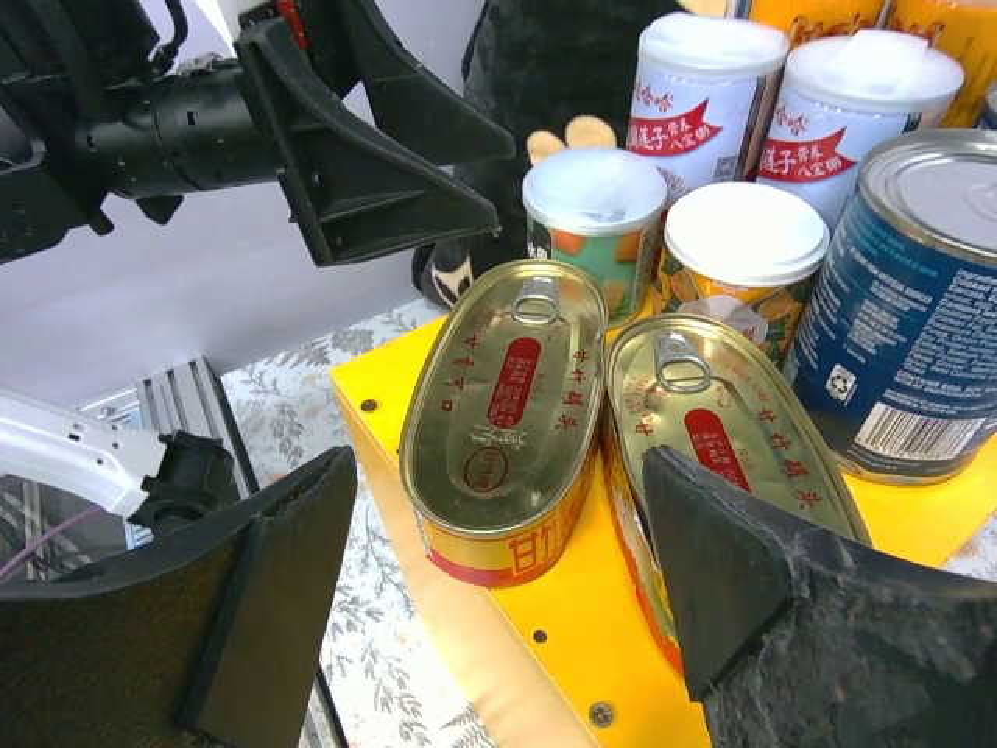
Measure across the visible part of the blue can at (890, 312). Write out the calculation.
True span ≈ 13.1 cm
Endpoints: (890, 141), (890, 482)
Span in the image = 482 - 141 = 341 px
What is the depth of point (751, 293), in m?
0.243
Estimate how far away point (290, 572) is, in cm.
10.5
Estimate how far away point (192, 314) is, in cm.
78.3
